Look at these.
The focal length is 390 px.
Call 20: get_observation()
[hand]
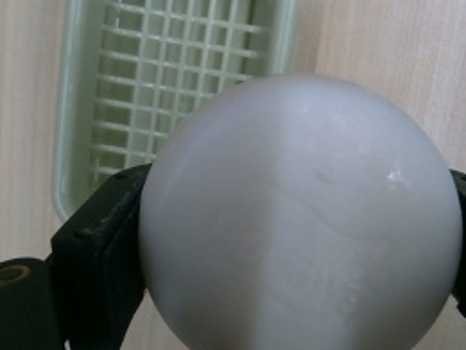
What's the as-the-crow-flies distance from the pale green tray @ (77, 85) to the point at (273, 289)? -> 0.122 meters.
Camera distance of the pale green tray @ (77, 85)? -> 0.154 meters.
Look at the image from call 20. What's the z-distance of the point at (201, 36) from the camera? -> 0.157 meters.
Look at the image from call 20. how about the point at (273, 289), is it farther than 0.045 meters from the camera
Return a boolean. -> True
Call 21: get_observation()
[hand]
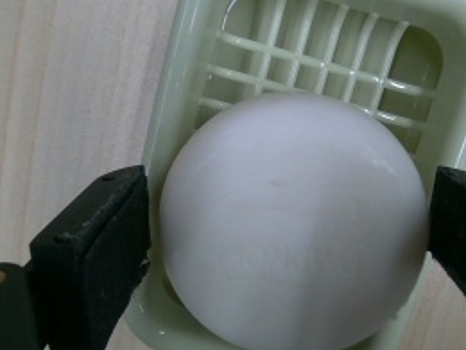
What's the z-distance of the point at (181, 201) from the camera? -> 0.076 meters.
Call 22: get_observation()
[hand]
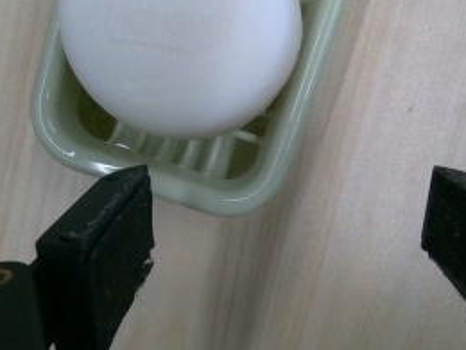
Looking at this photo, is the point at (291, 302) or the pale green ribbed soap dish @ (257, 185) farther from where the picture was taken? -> The point at (291, 302).
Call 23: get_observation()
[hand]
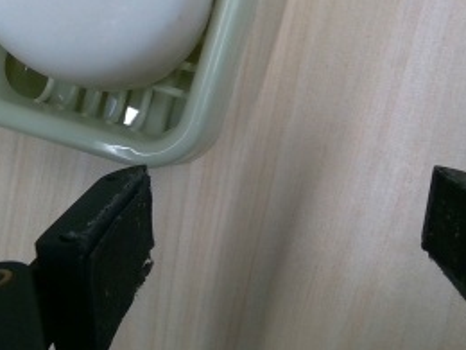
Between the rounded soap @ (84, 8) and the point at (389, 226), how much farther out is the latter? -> 0.052 meters.
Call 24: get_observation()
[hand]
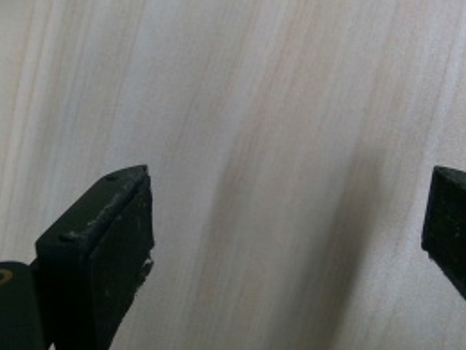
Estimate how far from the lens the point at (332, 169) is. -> 0.129 meters.
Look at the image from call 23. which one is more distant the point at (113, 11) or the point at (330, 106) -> The point at (330, 106).
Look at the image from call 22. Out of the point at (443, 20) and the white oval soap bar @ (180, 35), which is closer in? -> The white oval soap bar @ (180, 35).
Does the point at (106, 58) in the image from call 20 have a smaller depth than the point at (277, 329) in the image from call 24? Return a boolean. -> False
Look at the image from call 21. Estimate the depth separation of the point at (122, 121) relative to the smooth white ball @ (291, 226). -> 0.064 meters.
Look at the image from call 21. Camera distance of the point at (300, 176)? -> 0.071 meters.
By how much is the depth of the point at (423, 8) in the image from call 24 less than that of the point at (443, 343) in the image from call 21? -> 0.025 meters.
